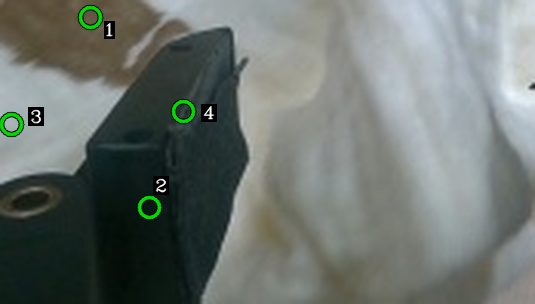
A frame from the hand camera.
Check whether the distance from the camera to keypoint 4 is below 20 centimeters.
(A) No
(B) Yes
B
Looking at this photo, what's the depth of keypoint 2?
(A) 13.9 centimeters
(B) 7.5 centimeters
B
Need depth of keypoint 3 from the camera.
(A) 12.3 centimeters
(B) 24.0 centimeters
A
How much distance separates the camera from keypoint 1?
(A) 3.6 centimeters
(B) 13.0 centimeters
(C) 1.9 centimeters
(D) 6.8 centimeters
B
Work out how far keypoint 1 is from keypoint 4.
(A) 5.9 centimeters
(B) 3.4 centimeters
A
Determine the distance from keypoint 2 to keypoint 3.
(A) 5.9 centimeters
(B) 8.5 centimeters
A
